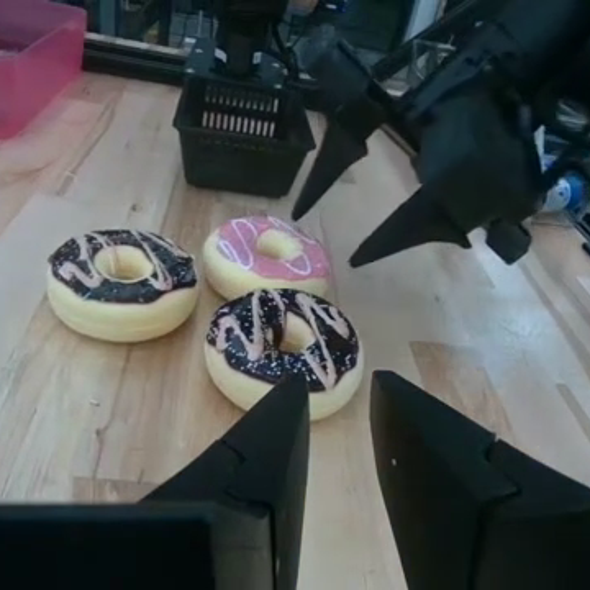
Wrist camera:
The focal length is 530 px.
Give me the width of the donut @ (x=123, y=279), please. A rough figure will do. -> Around 8 centimetres
